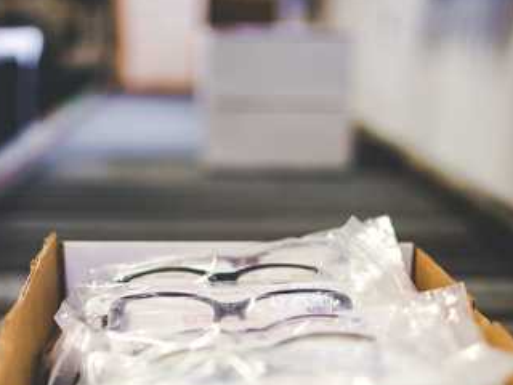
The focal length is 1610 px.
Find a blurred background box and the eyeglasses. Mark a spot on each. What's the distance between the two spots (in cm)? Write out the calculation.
Blurred background box: pixel (274, 98), depth ≈ 240.3 cm
Eyeglasses: pixel (215, 310), depth ≈ 87.8 cm
Difference across the image ≈ 39.8 cm
Depth difference = 240.3 - 87.8 = 152.5 cm
Straight-line distance = sqrt(difference across the image^2 + depth difference^2) = sqrt(39.8^2 + 152.5^2) = 157.6 cm
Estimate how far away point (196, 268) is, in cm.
93.5
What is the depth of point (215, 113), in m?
2.403
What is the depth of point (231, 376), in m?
0.778
